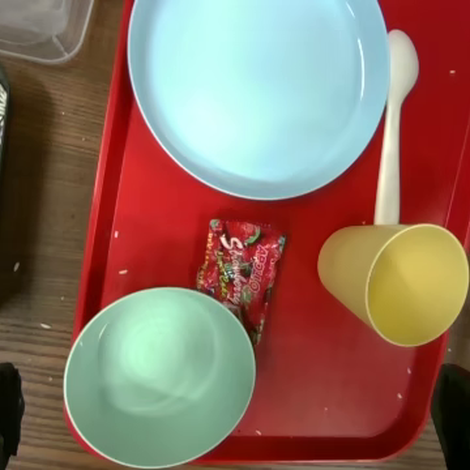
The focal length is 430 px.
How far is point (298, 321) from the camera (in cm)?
33.5
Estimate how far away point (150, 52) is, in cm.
27.6
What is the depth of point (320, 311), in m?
0.339
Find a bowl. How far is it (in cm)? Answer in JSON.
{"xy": [161, 364], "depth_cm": 30.8}
